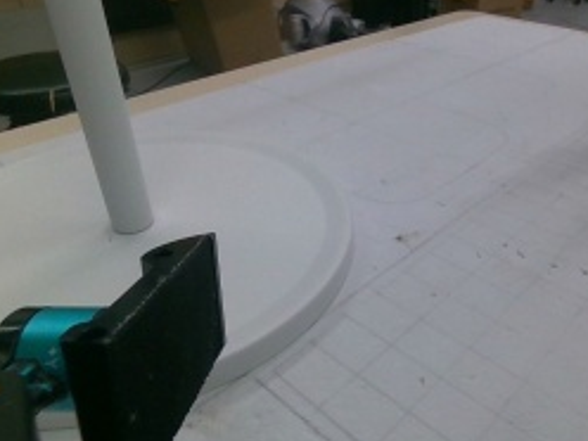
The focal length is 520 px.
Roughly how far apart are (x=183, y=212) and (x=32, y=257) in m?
0.068

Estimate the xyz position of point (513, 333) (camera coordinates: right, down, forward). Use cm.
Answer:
(8.9, 4.6, 19.7)

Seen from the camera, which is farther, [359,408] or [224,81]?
[224,81]

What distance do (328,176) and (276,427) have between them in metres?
0.158

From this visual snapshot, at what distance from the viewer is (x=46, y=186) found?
0.977 ft

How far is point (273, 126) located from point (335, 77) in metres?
0.122

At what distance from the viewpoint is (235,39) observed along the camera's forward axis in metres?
2.207

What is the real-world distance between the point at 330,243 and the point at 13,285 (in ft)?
0.435

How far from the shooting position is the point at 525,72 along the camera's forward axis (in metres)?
0.472

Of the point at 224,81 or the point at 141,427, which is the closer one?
the point at 141,427

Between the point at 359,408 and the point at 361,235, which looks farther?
the point at 361,235

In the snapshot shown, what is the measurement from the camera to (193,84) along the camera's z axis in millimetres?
465

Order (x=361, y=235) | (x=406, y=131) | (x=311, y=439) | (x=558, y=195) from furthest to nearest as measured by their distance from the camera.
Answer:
(x=406, y=131)
(x=558, y=195)
(x=361, y=235)
(x=311, y=439)

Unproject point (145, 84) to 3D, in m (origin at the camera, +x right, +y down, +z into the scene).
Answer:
(-0.640, -0.598, 2.401)

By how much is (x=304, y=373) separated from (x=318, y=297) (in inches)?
1.35

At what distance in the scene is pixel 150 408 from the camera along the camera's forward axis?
0.077 metres

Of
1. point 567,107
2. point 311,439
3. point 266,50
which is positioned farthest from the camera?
point 266,50

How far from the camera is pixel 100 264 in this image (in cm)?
23.6

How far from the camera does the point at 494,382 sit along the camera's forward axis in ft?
0.582

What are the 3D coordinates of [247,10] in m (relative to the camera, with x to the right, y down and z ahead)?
(-0.179, -0.853, 2.171)

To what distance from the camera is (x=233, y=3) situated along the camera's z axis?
212.8cm

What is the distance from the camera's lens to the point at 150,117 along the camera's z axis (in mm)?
404

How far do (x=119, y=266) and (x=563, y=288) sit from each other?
0.196 m
